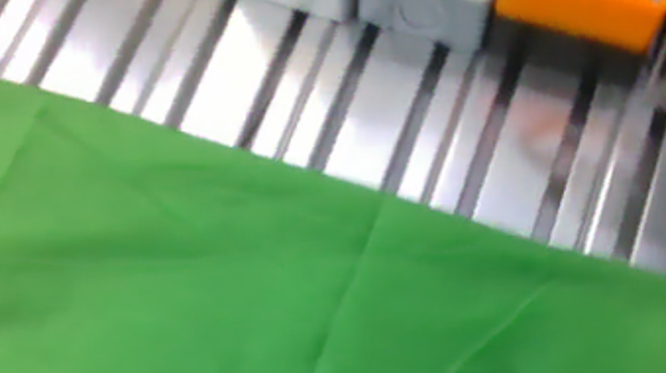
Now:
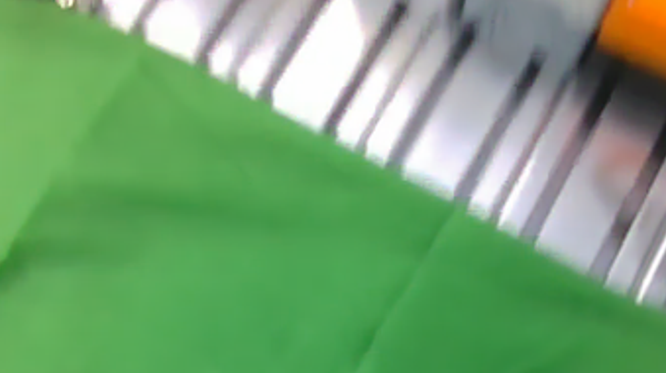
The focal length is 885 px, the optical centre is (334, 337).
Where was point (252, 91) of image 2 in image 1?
[159, 121]
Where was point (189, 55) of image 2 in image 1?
[90, 98]
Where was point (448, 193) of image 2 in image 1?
[374, 187]
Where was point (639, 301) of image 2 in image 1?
[587, 254]
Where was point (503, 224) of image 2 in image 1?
[436, 207]
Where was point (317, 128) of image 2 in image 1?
[231, 147]
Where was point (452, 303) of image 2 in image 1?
[400, 291]
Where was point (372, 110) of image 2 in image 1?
[285, 121]
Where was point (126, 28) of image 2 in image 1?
[21, 81]
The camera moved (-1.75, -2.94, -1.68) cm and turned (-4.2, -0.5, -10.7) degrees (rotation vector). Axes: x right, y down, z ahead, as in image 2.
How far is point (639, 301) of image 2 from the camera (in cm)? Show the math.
Match in image 1: (587, 254)
Lens distortion: small
Corrected for the turn = (587, 254) rotated by (4.2, 0.5, 10.7) degrees = (615, 238)
Parallax in y = 238 - 301 = -63 px
Pixels from centre = 238 - 337 = -99 px
Depth = (focal length * move down - pixels from centre * move ahead) / parallax = (885 * (-2.94) - (-99) * (-1.68)) / (-63) = (-2601.9 - 166.32) / (-63) = -2768.22 / (-63) = 43.9 cm
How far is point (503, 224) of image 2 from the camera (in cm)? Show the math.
Match in image 1: (436, 207)
Lens distortion: small
Corrected for the turn = (436, 207) rotated by (4.2, 0.5, 10.7) degrees = (474, 162)
Parallax in y = 162 - 224 = -62 px
Pixels from centre = 162 - 337 = -175 px
Depth = (focal length * move down - pixels from centre * move ahead) / parallax = (885 * (-2.94) - (-175) * (-1.68)) / (-62) = (-2601.9 - 294) / (-62) = -2895.9 / (-62) = 46.7 cm
